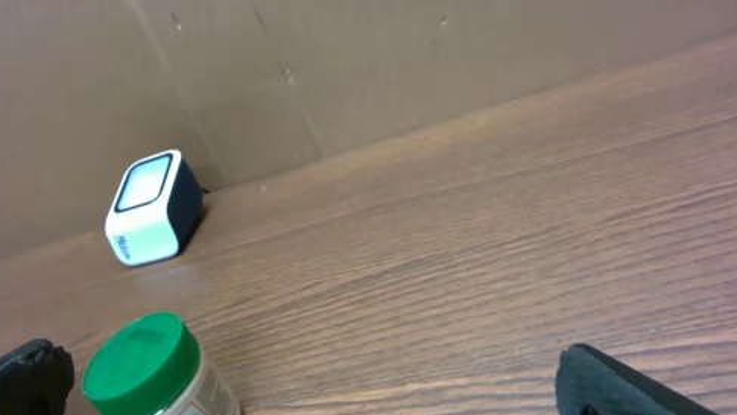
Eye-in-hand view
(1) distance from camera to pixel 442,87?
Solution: about 0.594 m
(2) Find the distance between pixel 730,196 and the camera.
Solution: about 0.353 m
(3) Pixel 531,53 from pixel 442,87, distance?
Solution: about 0.103 m
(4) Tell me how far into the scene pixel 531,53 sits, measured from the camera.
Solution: about 0.568 m
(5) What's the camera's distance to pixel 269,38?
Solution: about 0.573 m
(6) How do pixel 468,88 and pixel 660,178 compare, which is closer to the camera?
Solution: pixel 660,178
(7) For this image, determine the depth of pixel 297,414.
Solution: about 0.318 m
